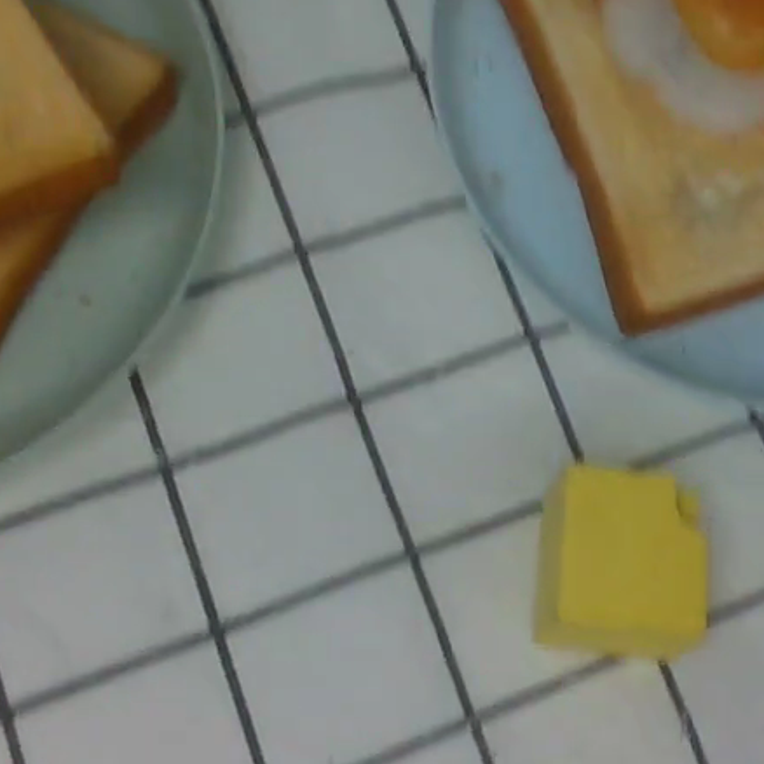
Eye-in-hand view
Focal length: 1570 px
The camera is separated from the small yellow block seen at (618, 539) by 0.35 meters.
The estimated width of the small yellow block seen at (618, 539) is 0.04 meters.
